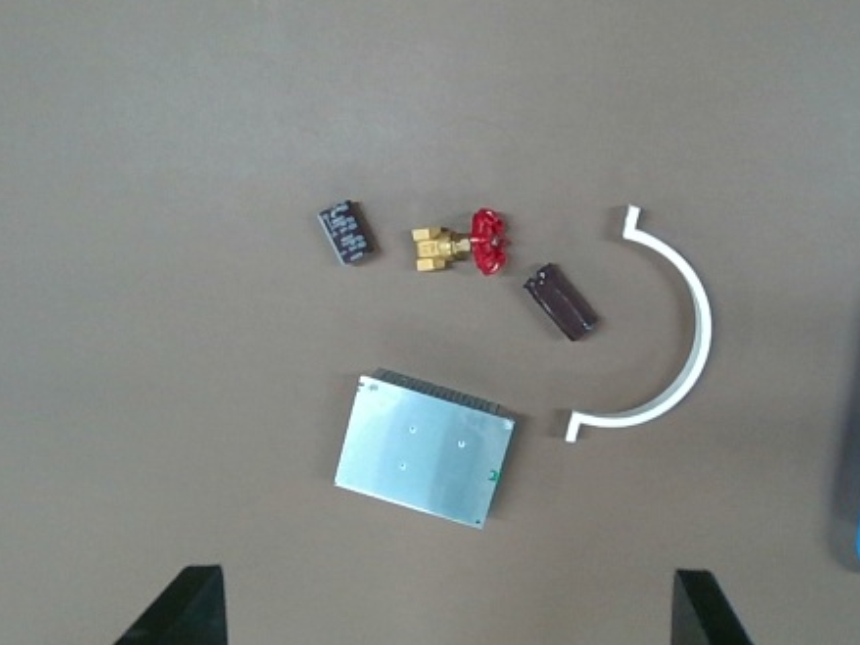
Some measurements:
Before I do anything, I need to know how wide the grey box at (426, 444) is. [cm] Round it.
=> 13 cm
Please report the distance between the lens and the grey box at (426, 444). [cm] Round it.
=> 62 cm
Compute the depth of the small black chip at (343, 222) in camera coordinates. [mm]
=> 615 mm
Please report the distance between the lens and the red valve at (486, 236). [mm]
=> 588 mm
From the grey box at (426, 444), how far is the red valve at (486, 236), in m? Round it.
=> 0.18 m
